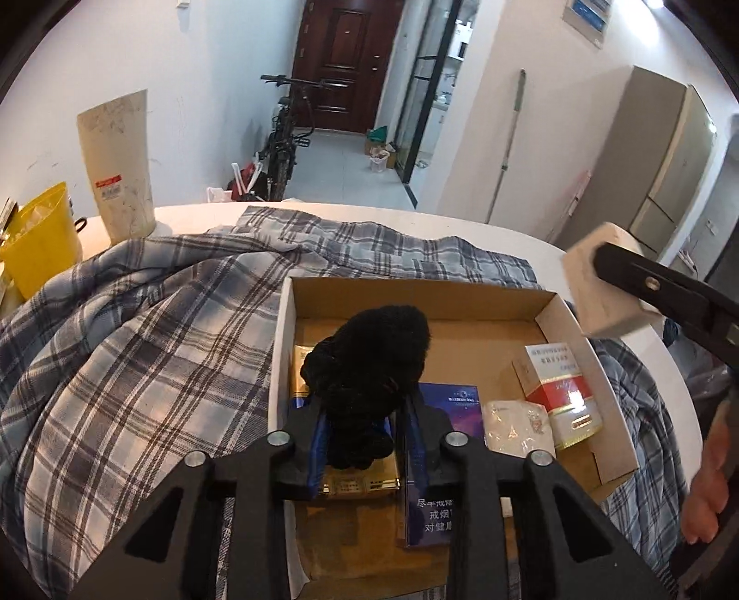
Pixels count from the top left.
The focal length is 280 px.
Prompt: Depth of pixel (x=336, y=281) from the viewer? Use a full sentence.
Response: The distance from the camera to pixel (x=336, y=281) is 18.6 centimeters.

Prompt: What is the direct line distance between pixel (x=284, y=144) and pixel (x=333, y=128)? Tell me briefly.
Response: Straight-line distance, pixel (x=284, y=144) to pixel (x=333, y=128): 234.7 centimeters.

Prompt: So how far away from us is pixel (x=215, y=288) in this picture? Use a full sentence.
Response: The distance from the camera to pixel (x=215, y=288) is 19.2 centimeters.

Prompt: Say the depth of pixel (x=184, y=342). Use a full sentence.
Response: The camera is separated from pixel (x=184, y=342) by 17.1 centimeters.

Prompt: I need the actual distance from pixel (x=422, y=464) to pixel (x=184, y=342), not the on-screen one. Use a full sentence.
Response: Pixel (x=184, y=342) lies at a distance from pixel (x=422, y=464) of about 18.1 centimeters.

Prompt: Check the photo: how much farther is pixel (x=284, y=144) than pixel (x=422, y=464)? Use a full sentence.
Response: From the camera, pixel (x=284, y=144) is more distant than pixel (x=422, y=464) by 135.2 centimeters.

Prompt: Between pixel (x=333, y=128) and pixel (x=431, y=412), which is at greater depth? Use a full sentence.
Response: Comparing pixel (x=333, y=128) with pixel (x=431, y=412), the object at greater depth is pixel (x=333, y=128).

